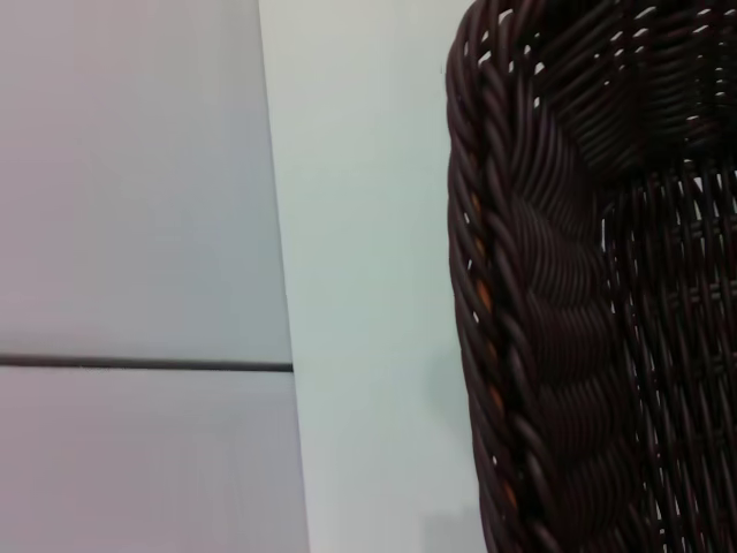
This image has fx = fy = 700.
- Out of the surface at (50, 381) and the surface at (369, 99), which one is the farther away?
- the surface at (369, 99)
- Along the viewing direction, how far away is the surface at (22, 183)?
- about 23.9 centimetres
- Which would the camera see as farther away: the surface at (369, 256) or the surface at (58, 388)?
- the surface at (369, 256)
- I'd like the distance from the camera to the surface at (388, 380).
- about 33.9 centimetres
- Depth reading at the surface at (221, 29)?
- about 35.5 centimetres
